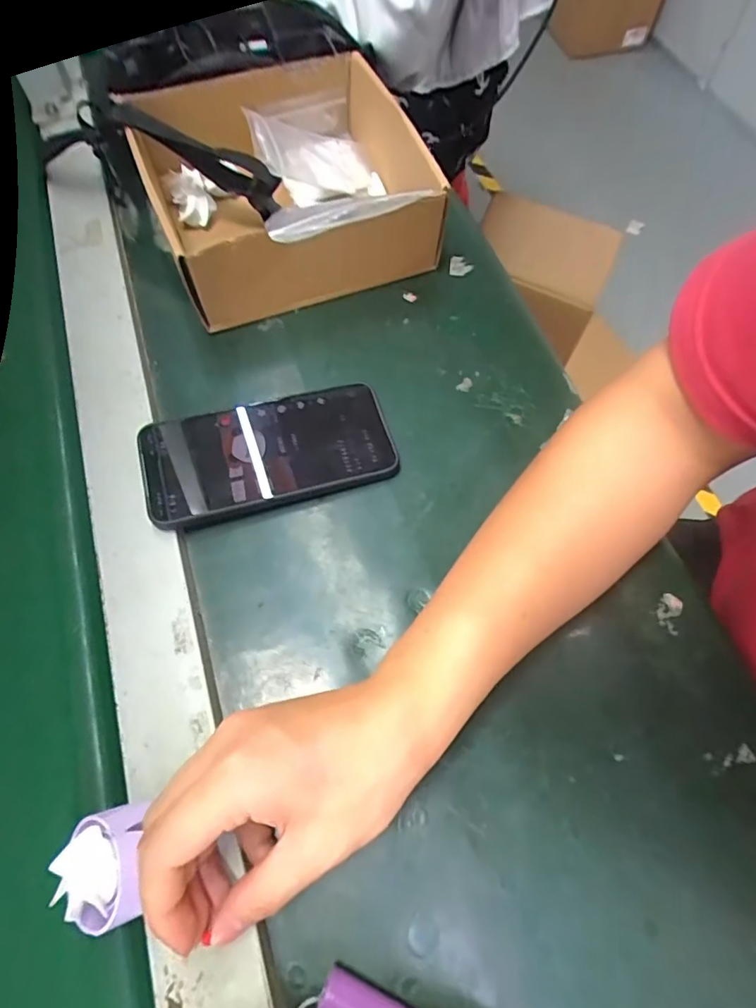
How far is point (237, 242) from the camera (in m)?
0.38
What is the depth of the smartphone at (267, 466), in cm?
35.6
